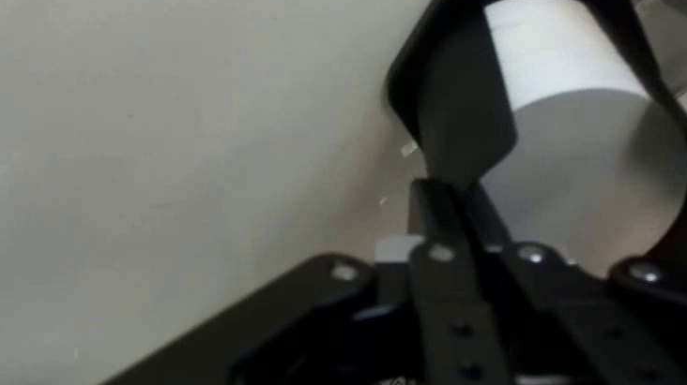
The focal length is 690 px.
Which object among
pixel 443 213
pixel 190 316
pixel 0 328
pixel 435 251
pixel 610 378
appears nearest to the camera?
pixel 610 378

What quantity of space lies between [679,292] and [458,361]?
0.048 meters

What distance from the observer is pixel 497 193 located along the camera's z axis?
0.569 ft

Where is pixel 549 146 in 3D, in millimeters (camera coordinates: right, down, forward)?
(50, -11, 169)

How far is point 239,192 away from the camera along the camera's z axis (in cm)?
24.7

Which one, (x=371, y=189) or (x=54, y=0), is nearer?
(x=54, y=0)

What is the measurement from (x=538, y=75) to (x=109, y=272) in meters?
0.167

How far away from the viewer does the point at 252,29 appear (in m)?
0.210

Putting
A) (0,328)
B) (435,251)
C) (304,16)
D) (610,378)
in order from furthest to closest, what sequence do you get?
(0,328) → (304,16) → (435,251) → (610,378)

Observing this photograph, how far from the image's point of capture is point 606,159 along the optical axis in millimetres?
174

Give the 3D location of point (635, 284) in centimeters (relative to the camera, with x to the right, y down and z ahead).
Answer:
(5.0, 1.6, 12.0)

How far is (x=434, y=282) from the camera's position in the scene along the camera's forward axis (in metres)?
0.120

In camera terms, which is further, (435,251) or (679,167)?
(679,167)

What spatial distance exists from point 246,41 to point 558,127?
9.9 cm

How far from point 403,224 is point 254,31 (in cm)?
11.0

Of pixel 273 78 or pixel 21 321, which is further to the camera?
pixel 21 321

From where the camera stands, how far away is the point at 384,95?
24.0cm

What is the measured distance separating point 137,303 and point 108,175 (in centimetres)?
6.2

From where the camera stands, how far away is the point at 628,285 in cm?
12.0

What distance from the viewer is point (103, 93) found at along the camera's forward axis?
20.7 centimetres

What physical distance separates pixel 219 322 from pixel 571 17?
0.437 ft

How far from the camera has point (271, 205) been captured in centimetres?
25.5

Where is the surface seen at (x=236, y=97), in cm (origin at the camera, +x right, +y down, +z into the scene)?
(-3.5, -3.1, 22.3)
